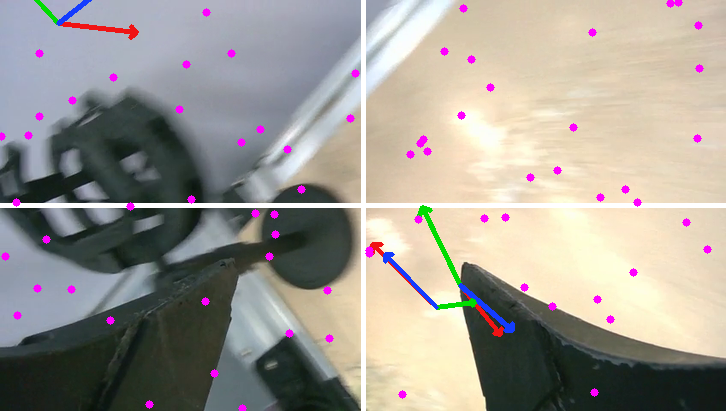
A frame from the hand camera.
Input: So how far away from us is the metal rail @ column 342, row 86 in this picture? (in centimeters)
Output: Around 37.2 cm
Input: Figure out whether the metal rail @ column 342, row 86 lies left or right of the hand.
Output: Left
